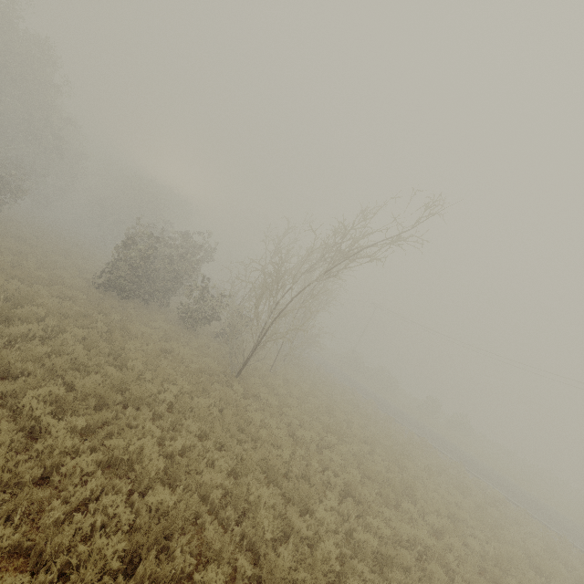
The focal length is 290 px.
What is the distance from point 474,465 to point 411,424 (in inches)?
207

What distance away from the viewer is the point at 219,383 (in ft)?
44.4

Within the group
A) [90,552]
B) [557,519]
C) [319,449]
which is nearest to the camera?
[90,552]

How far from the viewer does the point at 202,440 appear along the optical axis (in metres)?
8.77

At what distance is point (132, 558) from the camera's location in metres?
4.66

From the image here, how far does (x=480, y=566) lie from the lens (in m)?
9.23

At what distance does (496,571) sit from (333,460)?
5.54 m

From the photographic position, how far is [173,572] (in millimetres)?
4617

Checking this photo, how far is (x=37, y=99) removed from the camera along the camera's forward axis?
2842cm

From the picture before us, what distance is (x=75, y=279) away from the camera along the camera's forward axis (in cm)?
1719

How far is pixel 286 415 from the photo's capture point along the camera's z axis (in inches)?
527

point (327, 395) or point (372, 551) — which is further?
point (327, 395)

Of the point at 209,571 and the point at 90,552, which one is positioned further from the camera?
the point at 209,571

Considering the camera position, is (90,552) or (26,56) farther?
(26,56)

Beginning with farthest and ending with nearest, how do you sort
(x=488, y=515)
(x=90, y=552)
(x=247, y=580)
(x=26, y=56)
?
(x=26, y=56) → (x=488, y=515) → (x=247, y=580) → (x=90, y=552)

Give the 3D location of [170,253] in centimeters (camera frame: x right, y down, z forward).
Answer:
(-1047, -333, 2509)

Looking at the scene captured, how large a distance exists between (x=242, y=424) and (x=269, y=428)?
1.57 meters
